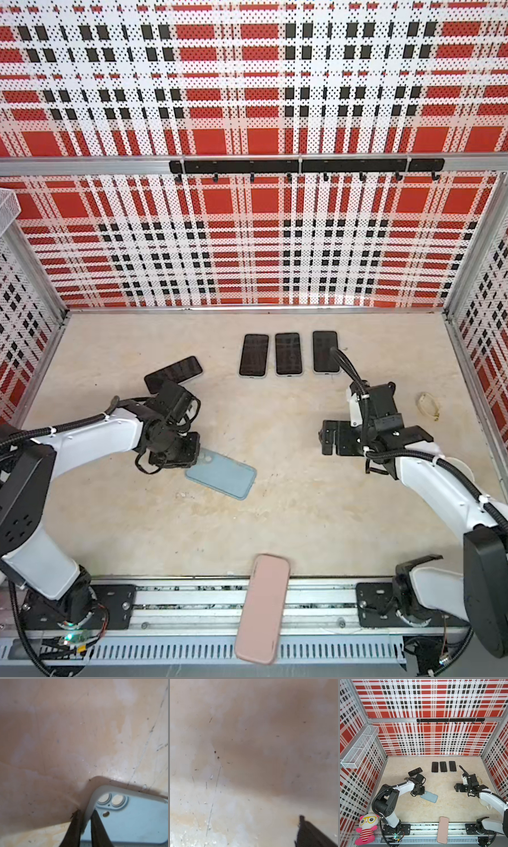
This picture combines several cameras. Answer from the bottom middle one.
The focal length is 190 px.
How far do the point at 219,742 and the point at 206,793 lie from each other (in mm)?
43

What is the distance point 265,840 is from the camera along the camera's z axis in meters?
0.172

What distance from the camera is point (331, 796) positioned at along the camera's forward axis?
0.170m

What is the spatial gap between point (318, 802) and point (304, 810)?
0.012 meters

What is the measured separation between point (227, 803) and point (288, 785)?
0.051m

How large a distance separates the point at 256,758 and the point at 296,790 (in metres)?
0.037

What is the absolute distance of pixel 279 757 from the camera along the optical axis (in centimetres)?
16.8

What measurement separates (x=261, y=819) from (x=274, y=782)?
0.098ft

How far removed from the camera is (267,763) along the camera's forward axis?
0.168 metres

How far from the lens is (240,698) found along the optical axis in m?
0.164

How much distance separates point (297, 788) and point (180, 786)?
0.097 m

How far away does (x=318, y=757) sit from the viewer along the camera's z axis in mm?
168

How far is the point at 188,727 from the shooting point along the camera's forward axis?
165 mm

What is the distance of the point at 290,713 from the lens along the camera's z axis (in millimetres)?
165

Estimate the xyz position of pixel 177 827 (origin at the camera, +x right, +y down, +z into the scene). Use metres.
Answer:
(-0.068, 0.055, 0.171)

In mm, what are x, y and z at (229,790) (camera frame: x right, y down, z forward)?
(-22, 21, 169)

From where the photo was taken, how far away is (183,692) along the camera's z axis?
163 mm

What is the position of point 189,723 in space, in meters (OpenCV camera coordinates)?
(-0.058, -0.033, 0.165)
